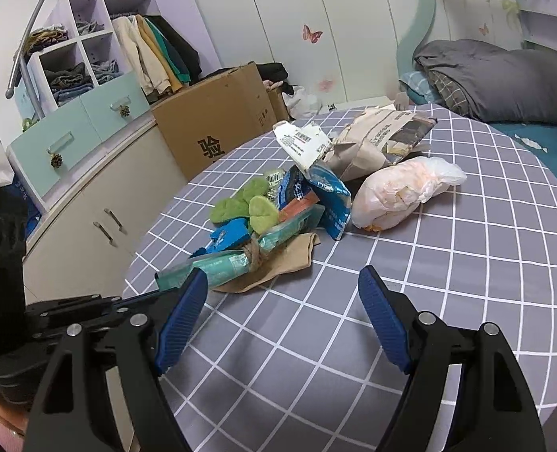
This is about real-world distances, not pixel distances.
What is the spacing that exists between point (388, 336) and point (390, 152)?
0.592ft

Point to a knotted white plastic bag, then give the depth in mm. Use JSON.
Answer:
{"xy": [397, 192], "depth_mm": 170}

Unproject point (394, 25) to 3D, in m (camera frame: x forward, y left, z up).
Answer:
(0.986, -0.706, 1.201)

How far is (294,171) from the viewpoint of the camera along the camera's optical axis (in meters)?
0.248

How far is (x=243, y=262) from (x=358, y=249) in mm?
95

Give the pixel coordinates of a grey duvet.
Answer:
(496,81)

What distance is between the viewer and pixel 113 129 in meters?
0.841

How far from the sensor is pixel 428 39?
97.0 centimetres

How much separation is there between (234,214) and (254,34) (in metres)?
1.504

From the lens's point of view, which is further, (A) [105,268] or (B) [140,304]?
(A) [105,268]

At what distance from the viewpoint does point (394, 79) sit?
124.7 cm

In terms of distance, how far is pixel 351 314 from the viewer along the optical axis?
0.529ft

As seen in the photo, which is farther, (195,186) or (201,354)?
(195,186)

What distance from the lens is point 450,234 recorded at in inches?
6.80

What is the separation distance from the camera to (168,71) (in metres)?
0.991

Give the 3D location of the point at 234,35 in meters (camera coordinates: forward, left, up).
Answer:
(1.200, 0.287, 1.202)

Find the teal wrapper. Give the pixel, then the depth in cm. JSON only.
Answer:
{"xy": [218, 267], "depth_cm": 17.6}

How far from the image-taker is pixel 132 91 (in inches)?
35.91

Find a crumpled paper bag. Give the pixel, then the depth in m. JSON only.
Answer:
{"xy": [381, 140], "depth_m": 0.228}

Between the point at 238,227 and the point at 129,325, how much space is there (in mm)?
171

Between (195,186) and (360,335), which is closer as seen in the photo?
(360,335)
